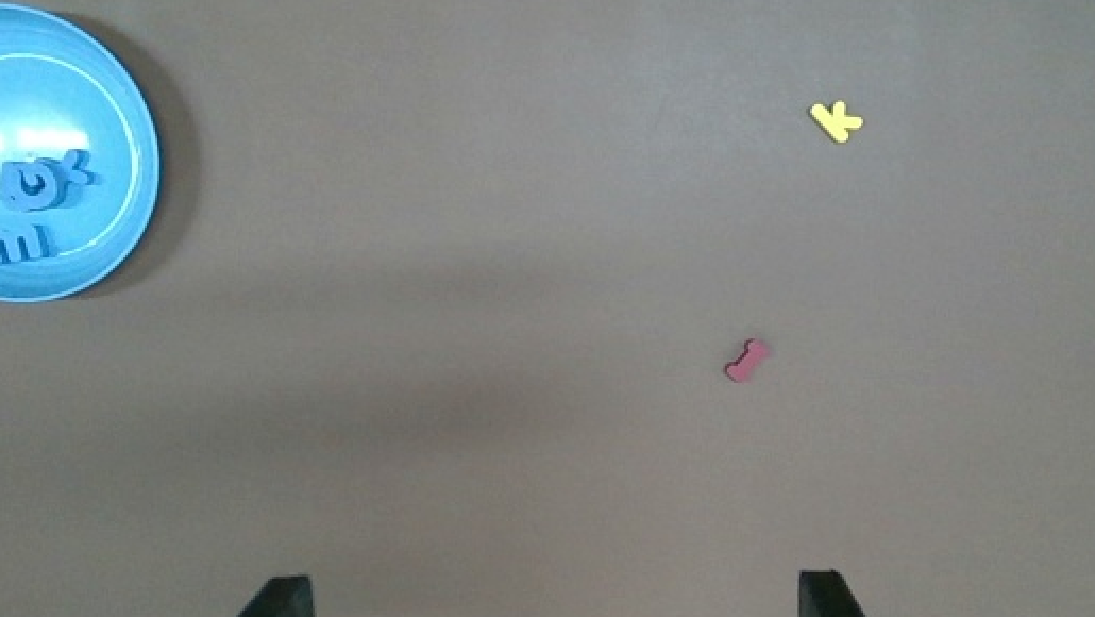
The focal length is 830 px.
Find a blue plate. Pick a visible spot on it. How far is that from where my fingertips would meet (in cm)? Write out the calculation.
Where the fingertips would meet: at (558, 586), depth ≈ 16.4 cm
Blue plate: at (43, 145), depth ≈ 56.2 cm
Ahead = object depth - fingertip depth = 56.2 - 16.4 = 39.8 cm
Right of the fingertips ≈ -38.2 cm
Down from the fingertips ≈ -15.7 cm
Distance = sqrt(ahead^2 + right^2 + down^2) = sqrt(39.8^2 + (-38.2)^2 + (-15.7)^2) = 57.4 cm
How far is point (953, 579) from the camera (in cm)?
63.3
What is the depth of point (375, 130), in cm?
57.2
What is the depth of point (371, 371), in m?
0.60
